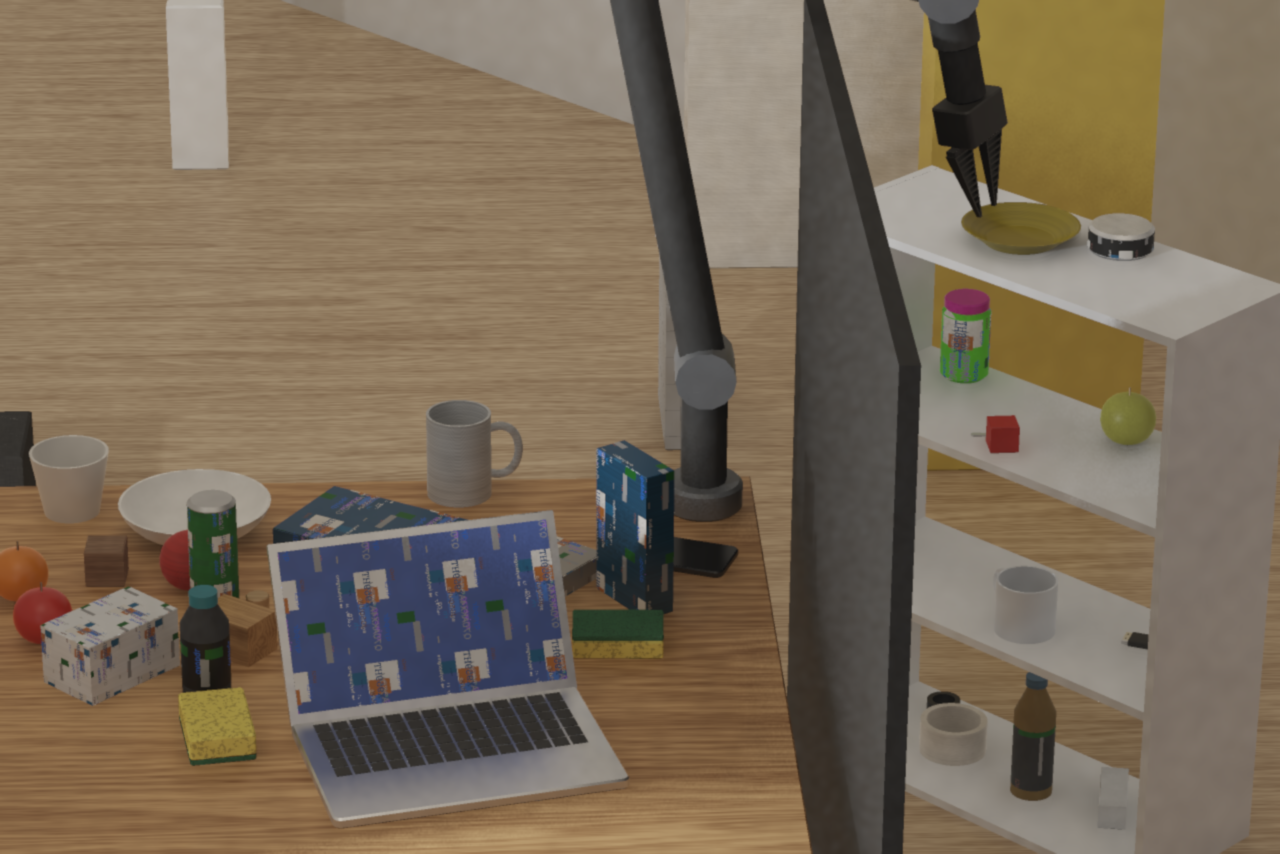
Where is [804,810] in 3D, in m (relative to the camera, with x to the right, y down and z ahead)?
(0.164, 0.383, 4.182)

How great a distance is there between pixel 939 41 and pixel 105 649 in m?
1.114

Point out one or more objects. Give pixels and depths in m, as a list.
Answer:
- laptop (435, 670): 4.353 m
- box (635, 528): 4.524 m

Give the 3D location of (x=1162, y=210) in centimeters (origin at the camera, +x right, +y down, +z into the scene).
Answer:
(89.8, -37.2, 718.9)

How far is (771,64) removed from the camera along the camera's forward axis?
7.258 m

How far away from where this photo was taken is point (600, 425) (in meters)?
6.810

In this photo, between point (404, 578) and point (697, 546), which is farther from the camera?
point (697, 546)

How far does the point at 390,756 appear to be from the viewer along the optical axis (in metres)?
4.249

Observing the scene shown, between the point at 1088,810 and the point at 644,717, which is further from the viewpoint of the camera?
the point at 1088,810

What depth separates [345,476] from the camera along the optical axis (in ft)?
21.744

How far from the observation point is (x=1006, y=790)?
18.719ft

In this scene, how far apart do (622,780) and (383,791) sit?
0.789ft

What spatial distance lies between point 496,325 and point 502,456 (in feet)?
1.740

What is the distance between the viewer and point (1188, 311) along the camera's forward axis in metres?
5.218

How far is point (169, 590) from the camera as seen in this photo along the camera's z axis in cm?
461.2

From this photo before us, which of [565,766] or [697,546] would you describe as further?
[697,546]

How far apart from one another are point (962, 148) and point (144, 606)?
40.25 inches

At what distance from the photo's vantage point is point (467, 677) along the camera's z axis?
4361 millimetres
